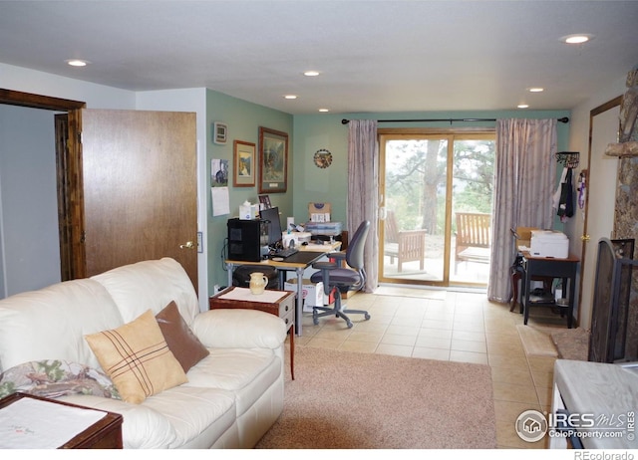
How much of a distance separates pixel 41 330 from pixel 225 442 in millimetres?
960

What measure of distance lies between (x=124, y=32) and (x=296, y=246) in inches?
121

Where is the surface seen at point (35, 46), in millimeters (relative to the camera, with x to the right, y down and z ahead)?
(-1774, -1151, 3104)

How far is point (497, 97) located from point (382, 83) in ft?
4.75

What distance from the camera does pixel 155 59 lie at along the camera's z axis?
11.3 ft

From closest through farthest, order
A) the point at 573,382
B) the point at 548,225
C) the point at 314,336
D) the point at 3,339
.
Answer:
1. the point at 573,382
2. the point at 3,339
3. the point at 314,336
4. the point at 548,225

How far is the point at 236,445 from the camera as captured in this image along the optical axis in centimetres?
245

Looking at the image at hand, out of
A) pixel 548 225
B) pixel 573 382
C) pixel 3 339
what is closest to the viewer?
pixel 573 382

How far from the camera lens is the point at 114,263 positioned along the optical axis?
4.16m

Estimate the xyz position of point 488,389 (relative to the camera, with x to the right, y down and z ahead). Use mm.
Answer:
(1213, 1141, 3539)

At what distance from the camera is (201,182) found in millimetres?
4719

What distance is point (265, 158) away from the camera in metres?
5.94

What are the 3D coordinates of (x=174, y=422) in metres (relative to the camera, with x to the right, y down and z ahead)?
(-0.60, 0.80, 2.05)

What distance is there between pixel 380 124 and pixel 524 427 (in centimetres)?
434

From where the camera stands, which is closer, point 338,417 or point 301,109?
point 338,417

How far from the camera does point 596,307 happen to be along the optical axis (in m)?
2.66

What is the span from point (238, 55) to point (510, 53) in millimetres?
1756

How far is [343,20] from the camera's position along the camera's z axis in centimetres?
249

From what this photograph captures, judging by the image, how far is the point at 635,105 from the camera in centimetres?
338

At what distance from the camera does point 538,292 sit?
5633mm

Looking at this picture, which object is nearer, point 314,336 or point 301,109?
point 314,336

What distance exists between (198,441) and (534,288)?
16.6 ft
